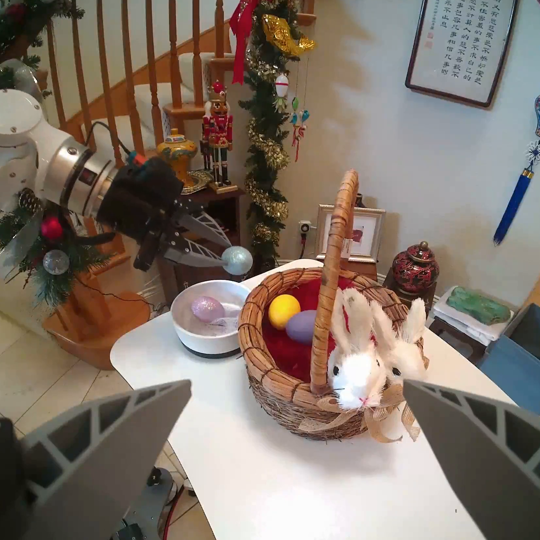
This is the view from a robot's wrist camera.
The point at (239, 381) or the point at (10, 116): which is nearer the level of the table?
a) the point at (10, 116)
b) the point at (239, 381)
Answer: b)
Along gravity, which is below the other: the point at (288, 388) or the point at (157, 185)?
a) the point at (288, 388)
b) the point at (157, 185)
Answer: a)
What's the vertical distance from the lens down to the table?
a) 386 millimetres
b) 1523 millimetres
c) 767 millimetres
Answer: a)
